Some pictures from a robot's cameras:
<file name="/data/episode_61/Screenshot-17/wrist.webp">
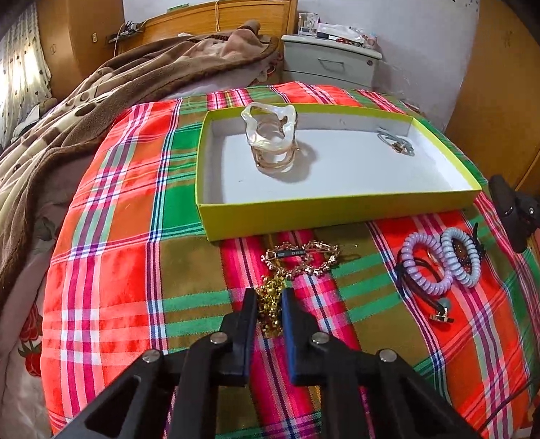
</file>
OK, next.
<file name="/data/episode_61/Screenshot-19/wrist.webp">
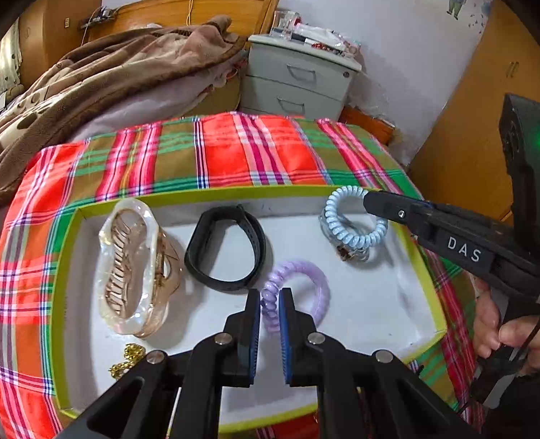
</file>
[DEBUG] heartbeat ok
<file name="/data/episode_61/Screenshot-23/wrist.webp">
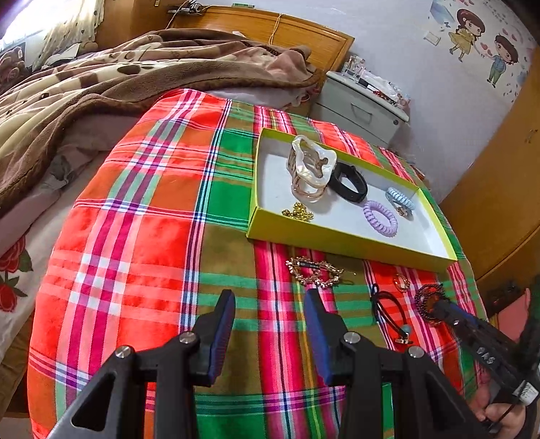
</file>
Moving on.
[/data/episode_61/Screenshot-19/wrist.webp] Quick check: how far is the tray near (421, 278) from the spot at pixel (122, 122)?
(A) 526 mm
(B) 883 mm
A
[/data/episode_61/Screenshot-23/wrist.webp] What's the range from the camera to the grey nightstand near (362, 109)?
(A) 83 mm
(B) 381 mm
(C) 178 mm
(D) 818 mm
D
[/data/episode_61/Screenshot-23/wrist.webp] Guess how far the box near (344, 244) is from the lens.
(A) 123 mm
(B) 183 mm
B
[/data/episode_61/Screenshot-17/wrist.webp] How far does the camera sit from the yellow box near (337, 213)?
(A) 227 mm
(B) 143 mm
B
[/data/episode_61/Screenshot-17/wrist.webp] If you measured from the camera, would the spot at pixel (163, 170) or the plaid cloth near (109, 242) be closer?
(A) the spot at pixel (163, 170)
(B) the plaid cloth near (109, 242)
B
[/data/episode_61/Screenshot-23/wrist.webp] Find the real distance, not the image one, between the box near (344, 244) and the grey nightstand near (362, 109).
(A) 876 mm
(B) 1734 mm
A
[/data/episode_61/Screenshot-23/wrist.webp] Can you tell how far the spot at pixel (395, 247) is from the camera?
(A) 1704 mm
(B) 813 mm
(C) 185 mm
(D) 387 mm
C
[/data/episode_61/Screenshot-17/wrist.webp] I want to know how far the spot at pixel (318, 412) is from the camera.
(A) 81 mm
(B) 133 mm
A
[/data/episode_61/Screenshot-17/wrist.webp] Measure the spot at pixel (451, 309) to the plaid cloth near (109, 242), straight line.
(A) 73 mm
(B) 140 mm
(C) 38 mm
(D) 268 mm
D
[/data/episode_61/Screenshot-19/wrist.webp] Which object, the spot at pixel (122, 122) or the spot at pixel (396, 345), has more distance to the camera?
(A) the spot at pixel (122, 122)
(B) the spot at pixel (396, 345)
A
